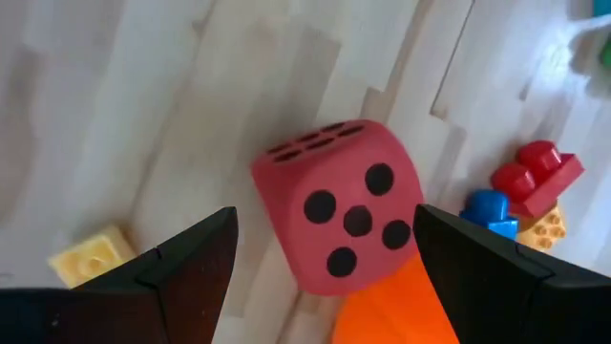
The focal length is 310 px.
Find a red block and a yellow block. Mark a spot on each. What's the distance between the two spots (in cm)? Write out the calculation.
Red block: pixel (338, 184), depth ≈ 14.8 cm
Yellow block: pixel (102, 252), depth ≈ 18.1 cm
Difference in the image plane ≈ 14.1 cm
Depth difference = 18.1 − 14.8 = 3.3 cm
Total distance = √(difference in the image plane² + depth difference²) = √(14.1² + 3.3²) = 14.5 cm
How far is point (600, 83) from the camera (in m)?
0.288
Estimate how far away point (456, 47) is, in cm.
24.2
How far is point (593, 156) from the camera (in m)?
0.302
